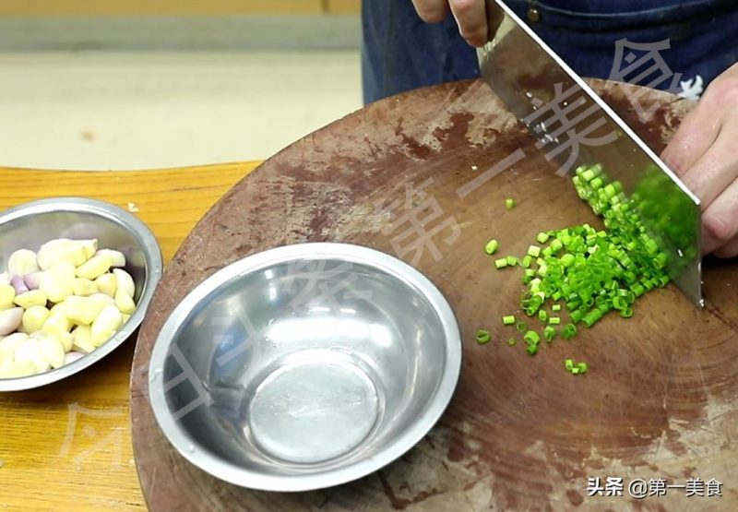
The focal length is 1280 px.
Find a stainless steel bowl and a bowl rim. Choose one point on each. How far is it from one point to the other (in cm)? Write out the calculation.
Stainless steel bowl: at (303, 365), depth ≈ 70.0 cm
Bowl rim: at (331, 474), depth ≈ 58.9 cm
Difference in the image plane ≈ 4.4 cm
Depth difference = 70.0 − 58.9 = 11.1 cm
Straight-line distance = √(difference in the image plane² + depth difference²) = √(4.4² + 11.1²) = 11.9 cm
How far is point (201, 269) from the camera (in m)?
0.718
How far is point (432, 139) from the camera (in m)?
0.779
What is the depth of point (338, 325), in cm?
71.0
